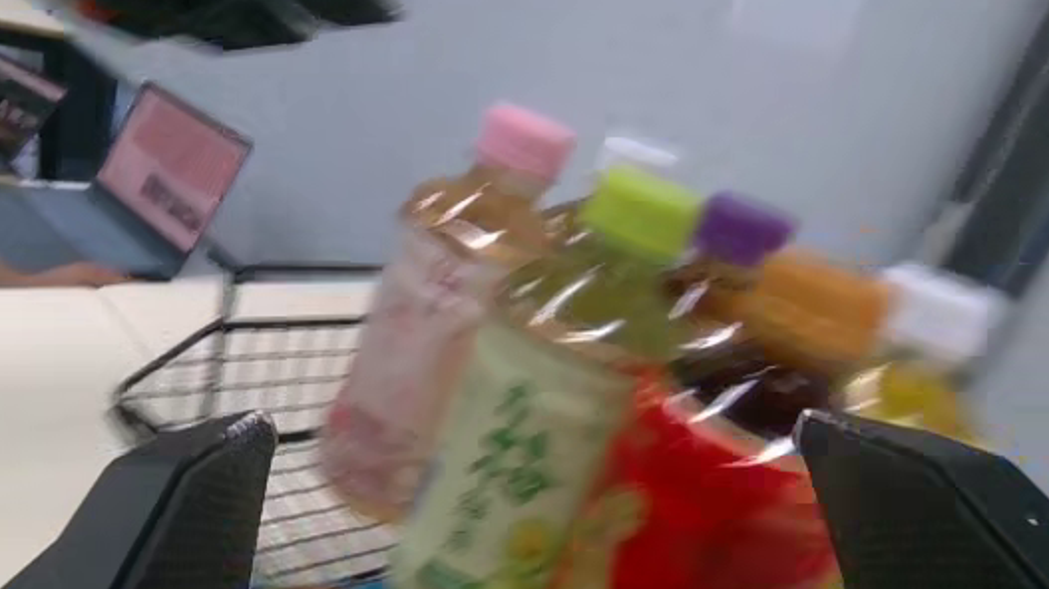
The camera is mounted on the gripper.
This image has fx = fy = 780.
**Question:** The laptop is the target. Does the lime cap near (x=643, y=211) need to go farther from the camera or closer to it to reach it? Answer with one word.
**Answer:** Farther.

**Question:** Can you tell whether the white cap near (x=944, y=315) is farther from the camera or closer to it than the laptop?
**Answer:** Closer.

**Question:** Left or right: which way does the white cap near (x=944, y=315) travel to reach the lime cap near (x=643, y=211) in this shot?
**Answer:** Left.

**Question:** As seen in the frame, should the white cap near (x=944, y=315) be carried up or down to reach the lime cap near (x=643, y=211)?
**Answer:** Up.

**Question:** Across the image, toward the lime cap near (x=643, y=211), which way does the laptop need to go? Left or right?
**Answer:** Right.

